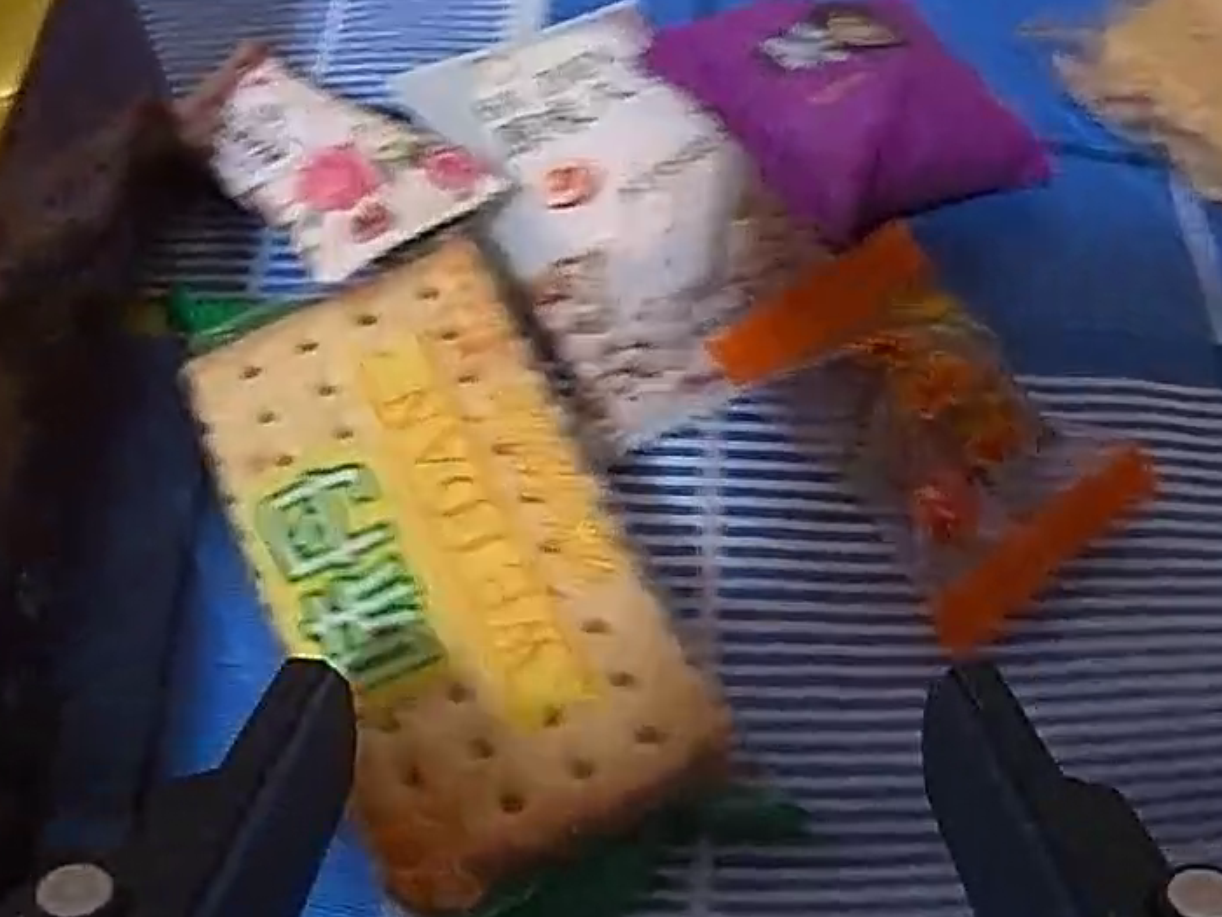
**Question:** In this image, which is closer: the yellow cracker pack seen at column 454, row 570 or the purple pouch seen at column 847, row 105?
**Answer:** the yellow cracker pack

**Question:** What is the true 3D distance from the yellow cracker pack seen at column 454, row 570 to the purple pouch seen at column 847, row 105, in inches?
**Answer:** 3.6 in

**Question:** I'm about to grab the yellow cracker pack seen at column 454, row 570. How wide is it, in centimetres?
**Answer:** 4.7 cm

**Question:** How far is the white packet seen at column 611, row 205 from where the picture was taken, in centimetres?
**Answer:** 17.3 cm

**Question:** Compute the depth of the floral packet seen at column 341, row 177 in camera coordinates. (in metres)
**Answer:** 0.165 m

